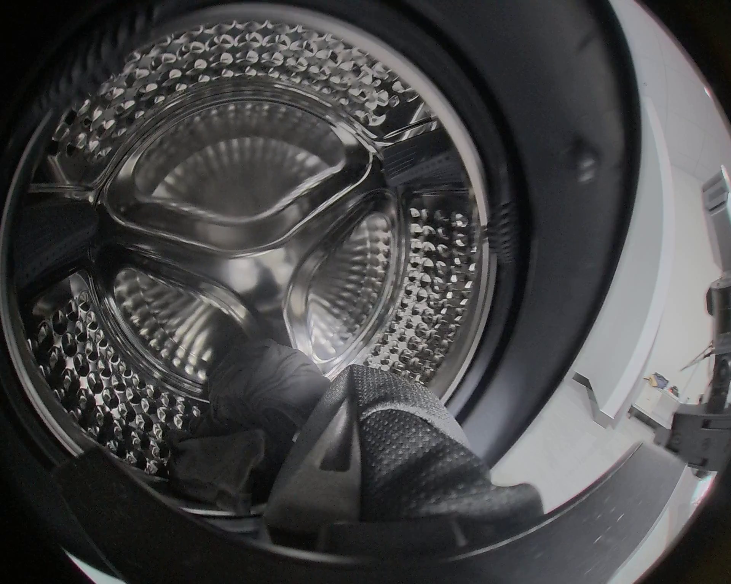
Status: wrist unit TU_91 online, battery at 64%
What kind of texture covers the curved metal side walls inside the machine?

A dimpled, bumpy pattern

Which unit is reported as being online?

TU_91

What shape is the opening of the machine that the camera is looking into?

Round

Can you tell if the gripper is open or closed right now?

It's hard to tell, because the gripper's jaws can't be clearly made out in this view.

Give me the direct distance from the steel drum at (229, 190) to the surface at (181, 286).

~5.3 inches

